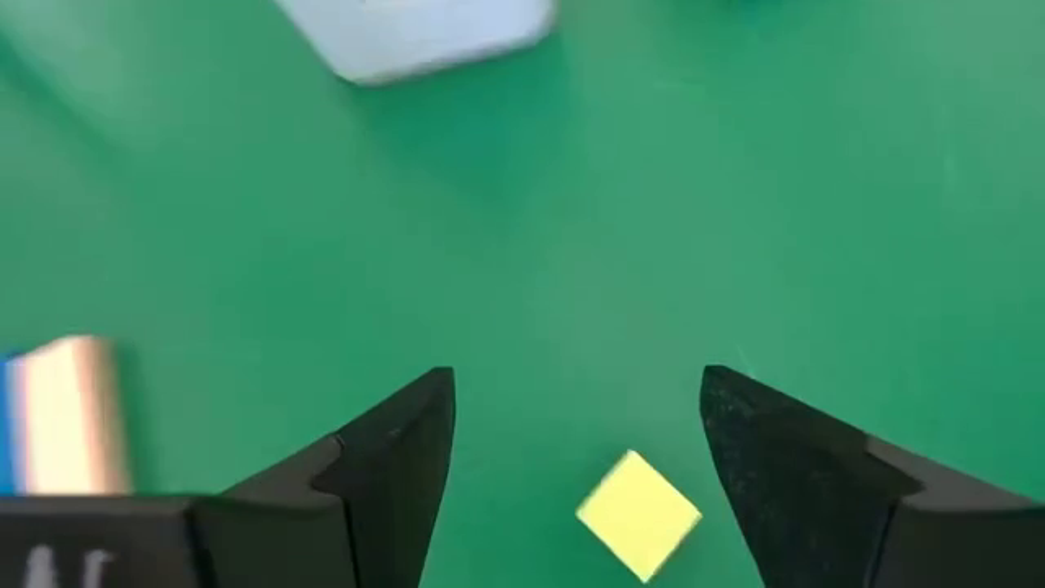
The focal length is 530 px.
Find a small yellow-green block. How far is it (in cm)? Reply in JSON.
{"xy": [639, 515], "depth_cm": 17.2}
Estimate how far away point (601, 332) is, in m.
0.213
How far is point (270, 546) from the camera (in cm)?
4.3
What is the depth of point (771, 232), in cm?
21.7
